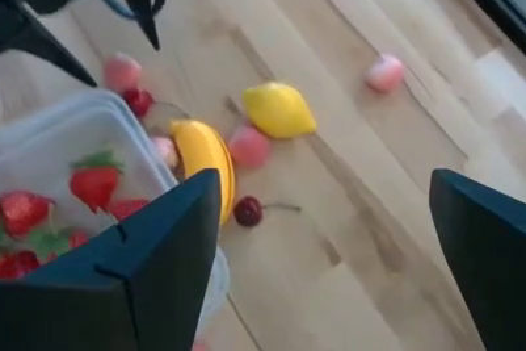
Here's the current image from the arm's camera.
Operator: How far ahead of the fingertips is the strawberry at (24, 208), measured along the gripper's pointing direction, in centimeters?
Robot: ~15.4 cm
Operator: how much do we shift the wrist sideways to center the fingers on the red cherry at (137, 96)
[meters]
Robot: Left 0.140 m
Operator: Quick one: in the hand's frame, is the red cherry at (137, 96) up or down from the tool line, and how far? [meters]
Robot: Down 0.051 m
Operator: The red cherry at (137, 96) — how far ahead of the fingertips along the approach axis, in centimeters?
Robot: ~23.1 cm
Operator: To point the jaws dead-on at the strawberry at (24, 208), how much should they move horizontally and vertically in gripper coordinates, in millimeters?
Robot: Left 198 mm, then down 106 mm
